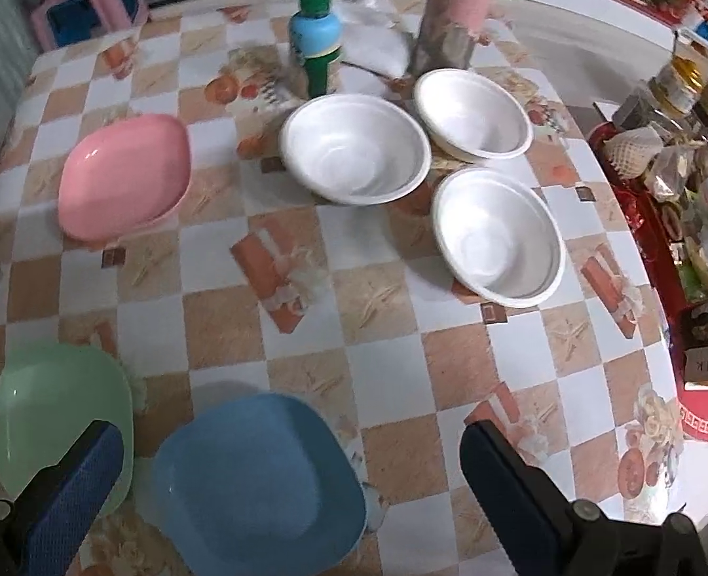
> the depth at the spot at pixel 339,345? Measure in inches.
12.2 inches, roughly.
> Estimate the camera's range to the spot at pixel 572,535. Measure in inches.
2.4 inches.
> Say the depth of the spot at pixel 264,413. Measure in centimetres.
Approximately 27.5 centimetres.
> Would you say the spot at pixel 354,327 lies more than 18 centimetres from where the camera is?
Yes
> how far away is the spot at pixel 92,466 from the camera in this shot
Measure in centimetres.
About 7.8 centimetres from the camera.
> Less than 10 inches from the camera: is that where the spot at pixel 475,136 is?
No
